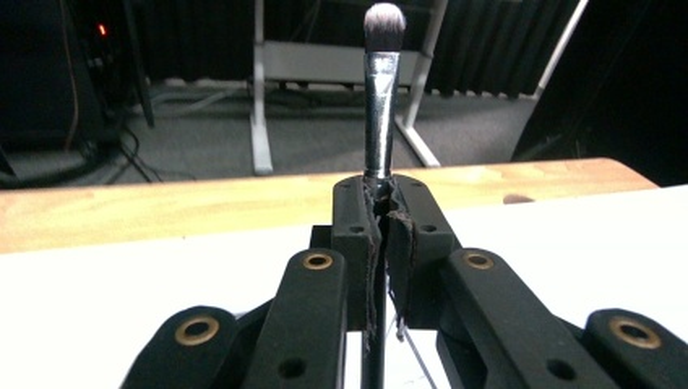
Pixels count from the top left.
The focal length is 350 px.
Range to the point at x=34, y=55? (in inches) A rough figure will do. It's roughly 40 inches from the lens.
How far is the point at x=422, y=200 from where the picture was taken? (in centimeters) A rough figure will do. Its depth is about 9 centimeters.
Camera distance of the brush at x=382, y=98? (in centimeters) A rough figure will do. 9 centimeters, roughly.
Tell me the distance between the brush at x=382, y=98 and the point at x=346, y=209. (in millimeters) That's roughly 32 millimeters.
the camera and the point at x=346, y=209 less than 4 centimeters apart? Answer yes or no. No
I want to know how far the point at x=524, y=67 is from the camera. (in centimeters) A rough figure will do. Its depth is about 230 centimeters.
